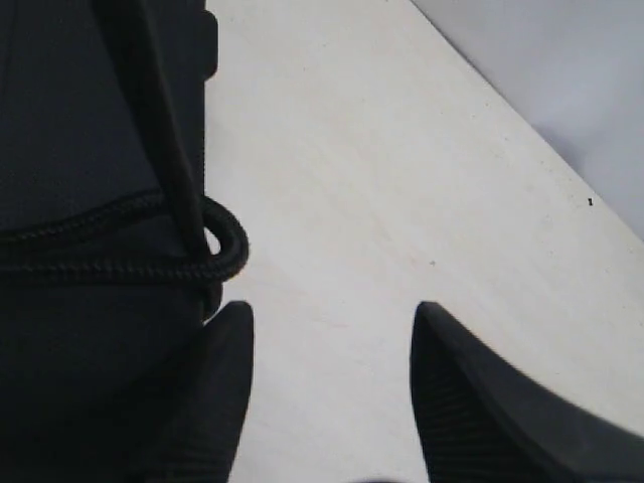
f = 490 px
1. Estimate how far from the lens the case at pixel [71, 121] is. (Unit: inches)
roughly 6.0 inches
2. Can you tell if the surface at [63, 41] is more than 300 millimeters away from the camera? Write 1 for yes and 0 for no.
0
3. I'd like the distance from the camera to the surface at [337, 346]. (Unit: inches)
roughly 9.6 inches
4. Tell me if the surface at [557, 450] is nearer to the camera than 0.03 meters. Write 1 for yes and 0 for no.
0
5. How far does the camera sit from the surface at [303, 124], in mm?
roughly 276 millimeters
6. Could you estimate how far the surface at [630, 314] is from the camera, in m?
roughly 0.366 meters
